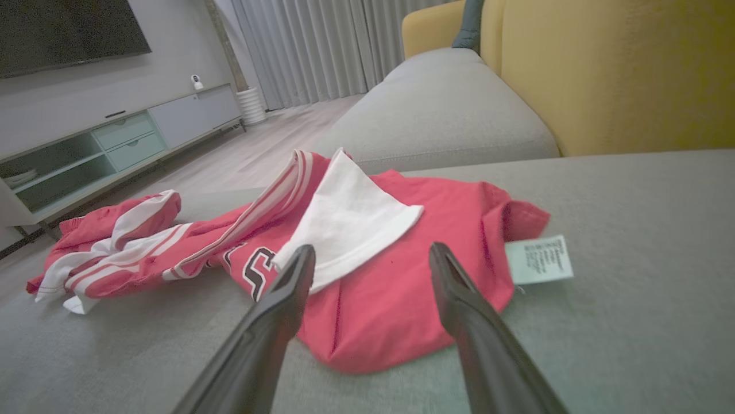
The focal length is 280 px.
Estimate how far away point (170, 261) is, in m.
0.258
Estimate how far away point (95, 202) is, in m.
1.931
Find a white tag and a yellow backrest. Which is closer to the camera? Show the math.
White tag: pixel (540, 263), depth ≈ 17.1 cm
Yellow backrest: pixel (618, 65), depth ≈ 37.1 cm
Compare the depths: 17.1 < 37.1
Closer to the camera: white tag
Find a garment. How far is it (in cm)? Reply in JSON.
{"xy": [371, 326], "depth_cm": 16.7}
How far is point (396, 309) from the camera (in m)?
0.173
